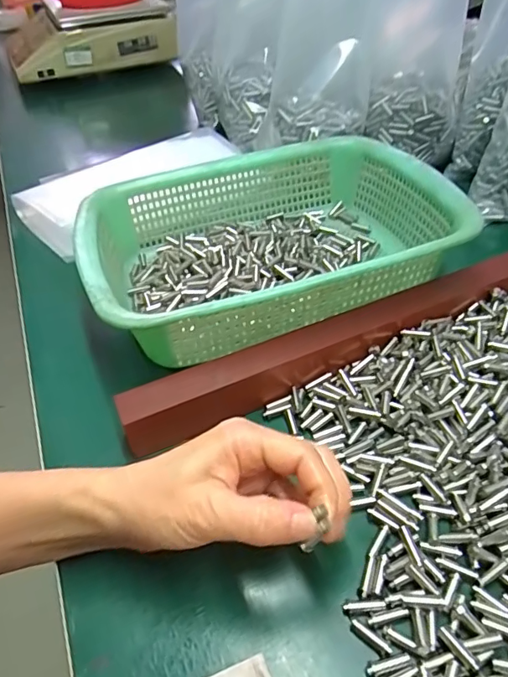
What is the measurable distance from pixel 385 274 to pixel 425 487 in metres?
0.151

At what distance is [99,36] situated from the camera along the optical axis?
36.49 inches

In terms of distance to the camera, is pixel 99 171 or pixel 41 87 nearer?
pixel 99 171

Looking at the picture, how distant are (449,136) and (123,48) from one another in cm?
69.3

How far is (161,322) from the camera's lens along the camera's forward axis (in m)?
0.304

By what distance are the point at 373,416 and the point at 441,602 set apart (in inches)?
4.59

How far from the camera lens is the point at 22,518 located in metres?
0.245

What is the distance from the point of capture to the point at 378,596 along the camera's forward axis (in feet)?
0.809

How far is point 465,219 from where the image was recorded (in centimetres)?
35.8

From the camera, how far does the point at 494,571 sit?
25.0 centimetres

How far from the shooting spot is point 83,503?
0.235 meters

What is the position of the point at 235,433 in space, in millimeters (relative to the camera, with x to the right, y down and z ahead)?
(-9, 46, 237)

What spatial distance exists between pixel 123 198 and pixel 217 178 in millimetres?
94

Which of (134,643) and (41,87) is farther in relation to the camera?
(41,87)

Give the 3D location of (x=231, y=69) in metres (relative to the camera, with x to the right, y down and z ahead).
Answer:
(-0.030, -0.369, 0.666)

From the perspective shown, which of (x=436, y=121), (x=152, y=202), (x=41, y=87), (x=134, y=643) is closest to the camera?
(x=134, y=643)

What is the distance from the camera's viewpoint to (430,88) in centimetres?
56.4

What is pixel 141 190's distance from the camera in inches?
18.24

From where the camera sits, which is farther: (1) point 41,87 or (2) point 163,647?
(1) point 41,87

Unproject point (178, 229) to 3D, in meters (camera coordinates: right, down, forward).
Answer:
(-0.076, -0.111, 0.495)

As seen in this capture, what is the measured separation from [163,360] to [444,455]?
0.198m

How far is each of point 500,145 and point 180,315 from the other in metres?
0.388

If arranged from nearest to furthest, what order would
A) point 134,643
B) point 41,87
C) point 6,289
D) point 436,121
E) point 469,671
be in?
point 469,671, point 134,643, point 436,121, point 41,87, point 6,289
